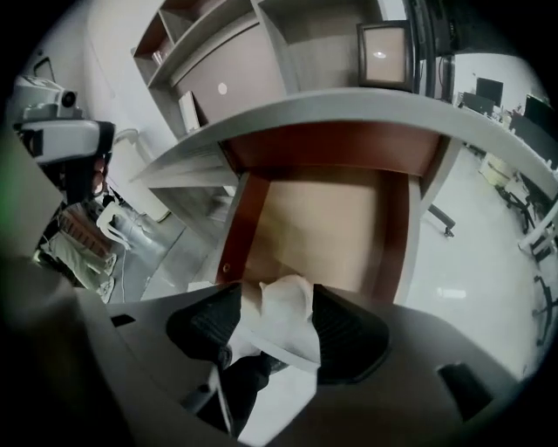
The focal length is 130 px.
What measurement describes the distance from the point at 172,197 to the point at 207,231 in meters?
0.32

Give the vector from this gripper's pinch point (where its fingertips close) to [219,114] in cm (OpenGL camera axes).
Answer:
(-27.7, 54.6, -37.6)

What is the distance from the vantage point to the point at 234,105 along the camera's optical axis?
1.408 feet

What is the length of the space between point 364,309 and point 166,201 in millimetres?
804

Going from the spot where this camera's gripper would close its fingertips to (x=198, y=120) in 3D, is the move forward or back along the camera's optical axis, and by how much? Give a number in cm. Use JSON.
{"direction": "forward", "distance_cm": 42.5}

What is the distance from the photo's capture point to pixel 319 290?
8.0cm

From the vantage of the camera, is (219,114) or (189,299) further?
(219,114)

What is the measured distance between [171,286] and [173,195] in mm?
636

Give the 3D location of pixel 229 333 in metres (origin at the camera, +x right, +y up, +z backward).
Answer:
(-0.034, -0.076, -0.069)

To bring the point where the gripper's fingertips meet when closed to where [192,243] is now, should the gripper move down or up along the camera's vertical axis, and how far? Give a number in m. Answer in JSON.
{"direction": "down", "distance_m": 0.105}

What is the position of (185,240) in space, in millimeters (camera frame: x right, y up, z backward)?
(-659, -137, -793)

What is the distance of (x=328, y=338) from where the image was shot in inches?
2.40

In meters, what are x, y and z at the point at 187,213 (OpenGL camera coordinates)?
(-0.529, 0.042, -0.664)

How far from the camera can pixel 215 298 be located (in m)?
0.06

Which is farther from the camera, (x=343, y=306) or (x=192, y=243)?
(x=192, y=243)

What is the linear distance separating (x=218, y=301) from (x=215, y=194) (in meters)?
0.86

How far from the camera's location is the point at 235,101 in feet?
1.36

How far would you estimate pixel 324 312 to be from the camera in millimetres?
70

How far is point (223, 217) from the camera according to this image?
2.361 feet

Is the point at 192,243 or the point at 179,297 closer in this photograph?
the point at 179,297

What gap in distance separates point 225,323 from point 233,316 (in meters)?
0.01

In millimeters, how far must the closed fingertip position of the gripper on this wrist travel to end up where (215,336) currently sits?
60

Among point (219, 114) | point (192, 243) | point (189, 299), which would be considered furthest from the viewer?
point (192, 243)

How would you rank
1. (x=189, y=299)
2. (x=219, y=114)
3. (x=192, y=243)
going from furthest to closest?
(x=192, y=243) → (x=219, y=114) → (x=189, y=299)

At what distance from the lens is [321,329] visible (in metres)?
0.07

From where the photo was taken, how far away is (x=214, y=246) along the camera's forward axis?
2.899 ft

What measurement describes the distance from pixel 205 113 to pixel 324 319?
0.83 metres
